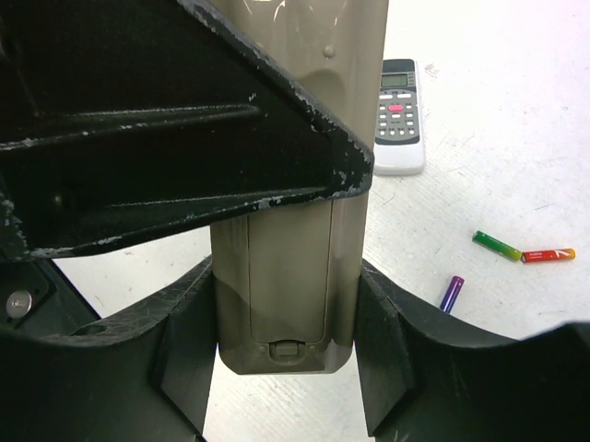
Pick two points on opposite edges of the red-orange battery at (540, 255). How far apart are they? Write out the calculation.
Physical size ≈ 4.6 cm
Opposite edges: (522, 257), (574, 254)
Size in the image = √((574 - 522)² + (257 - 254)²) = 52 px
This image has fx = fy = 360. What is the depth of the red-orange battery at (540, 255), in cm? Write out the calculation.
Distance from the camera = focal length × physical size / size in the image = 360 × 4.6 / 52 = 31.8 cm
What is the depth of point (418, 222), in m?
0.36
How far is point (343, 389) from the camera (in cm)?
32.8
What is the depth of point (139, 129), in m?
0.07
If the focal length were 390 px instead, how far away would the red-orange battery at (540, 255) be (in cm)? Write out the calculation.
Distance from the camera = focal length × physical size / size in the image = 390 × 4.6 / 52 = 34.5 cm
